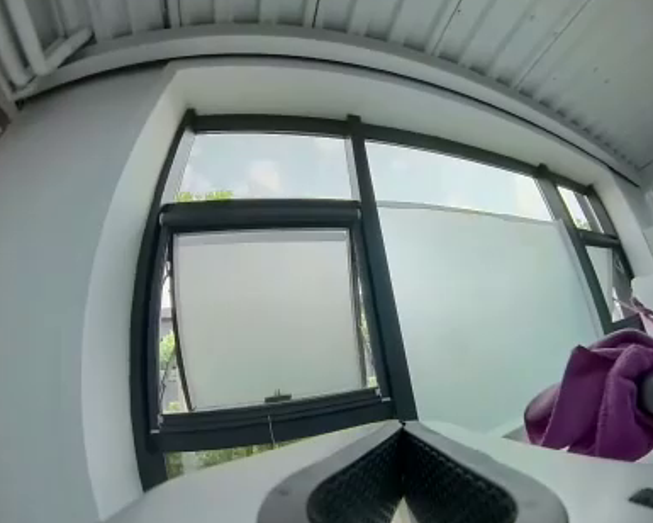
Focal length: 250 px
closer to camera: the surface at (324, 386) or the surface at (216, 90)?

The surface at (324, 386)

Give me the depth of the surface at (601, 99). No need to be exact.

119 cm

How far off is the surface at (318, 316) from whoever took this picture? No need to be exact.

111 cm

